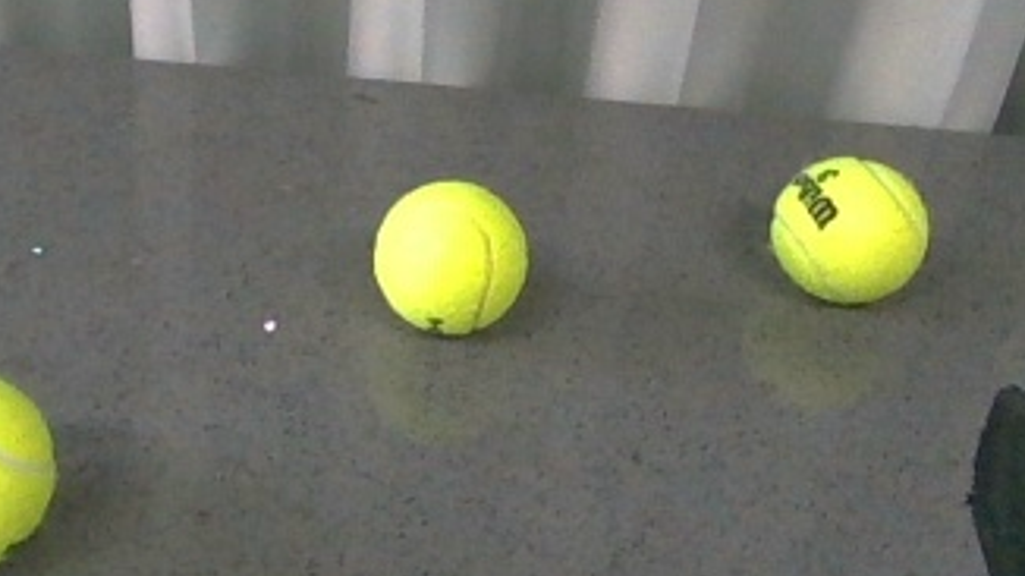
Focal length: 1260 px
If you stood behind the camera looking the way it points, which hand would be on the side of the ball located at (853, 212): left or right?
right
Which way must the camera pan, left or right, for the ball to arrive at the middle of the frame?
right
